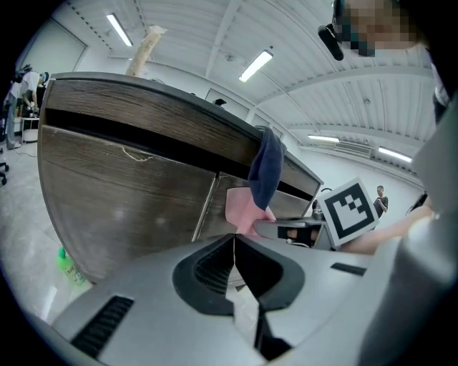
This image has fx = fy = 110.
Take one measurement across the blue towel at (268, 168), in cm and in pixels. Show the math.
True size ≈ 4.7 cm
Endpoints: (251, 166), (281, 171)
Size in pixels = √((281 - 251)² + (171 - 166)²) = 30 px
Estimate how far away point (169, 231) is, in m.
0.186
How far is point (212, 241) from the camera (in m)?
0.082
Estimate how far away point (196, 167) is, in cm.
16.3
